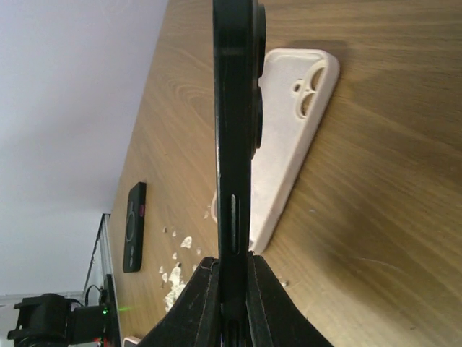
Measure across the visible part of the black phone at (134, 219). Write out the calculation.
True span ~ 14.8 cm
Endpoints: (131, 272), (137, 183)
Span in pixels = sqrt((137 - 131)**2 + (272 - 183)**2) = 89 px
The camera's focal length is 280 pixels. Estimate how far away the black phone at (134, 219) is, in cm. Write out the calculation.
Depth = focal length * true span / span in pixels = 280 * 14.8 / 89 = 46.6 cm
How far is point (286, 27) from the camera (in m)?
0.231
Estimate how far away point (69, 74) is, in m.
0.602
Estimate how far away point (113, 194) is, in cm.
77.0
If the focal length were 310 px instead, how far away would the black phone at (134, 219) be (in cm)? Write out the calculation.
Depth = focal length * true span / span in pixels = 310 * 14.8 / 89 = 51.6 cm
